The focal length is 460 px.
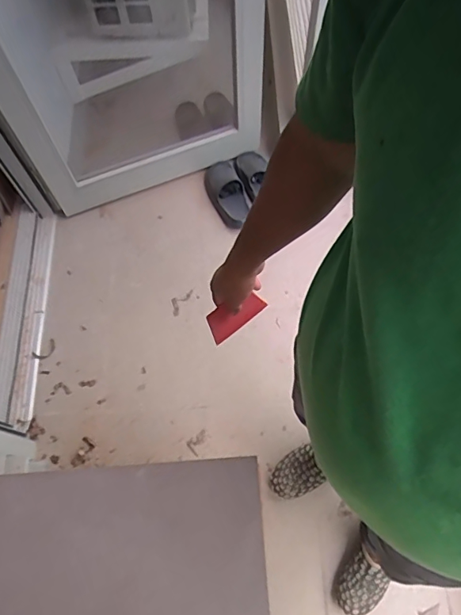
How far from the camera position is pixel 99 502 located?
2.864ft

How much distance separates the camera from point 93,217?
5.018ft

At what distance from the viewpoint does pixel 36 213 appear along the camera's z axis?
4.926 ft

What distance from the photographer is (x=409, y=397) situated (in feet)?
0.896

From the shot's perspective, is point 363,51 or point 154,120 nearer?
point 363,51

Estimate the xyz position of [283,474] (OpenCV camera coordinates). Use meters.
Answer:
(0.139, 0.439, 1.220)

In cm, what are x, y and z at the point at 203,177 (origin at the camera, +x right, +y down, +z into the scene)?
(-9.2, -43.8, 156.6)

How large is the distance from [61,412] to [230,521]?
0.671m

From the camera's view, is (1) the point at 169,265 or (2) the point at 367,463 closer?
(2) the point at 367,463

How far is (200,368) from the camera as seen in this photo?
1.378 meters

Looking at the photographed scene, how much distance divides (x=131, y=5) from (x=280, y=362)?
1.053 metres

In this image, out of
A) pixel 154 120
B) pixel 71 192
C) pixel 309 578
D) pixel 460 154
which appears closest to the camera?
pixel 460 154

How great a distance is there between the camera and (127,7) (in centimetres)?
124.3

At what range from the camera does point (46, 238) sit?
149.2 cm

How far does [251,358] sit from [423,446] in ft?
3.627

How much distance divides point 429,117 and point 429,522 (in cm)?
24.6

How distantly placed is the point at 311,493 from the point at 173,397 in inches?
18.13

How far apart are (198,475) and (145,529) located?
13.8 cm

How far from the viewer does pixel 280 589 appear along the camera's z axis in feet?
3.761

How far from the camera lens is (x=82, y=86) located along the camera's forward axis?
1453 millimetres

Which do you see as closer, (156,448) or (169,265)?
(156,448)

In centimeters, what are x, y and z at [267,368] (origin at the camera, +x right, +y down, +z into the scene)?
(10.8, 17.7, 135.3)

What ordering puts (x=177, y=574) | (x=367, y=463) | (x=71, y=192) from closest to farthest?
(x=367, y=463)
(x=177, y=574)
(x=71, y=192)
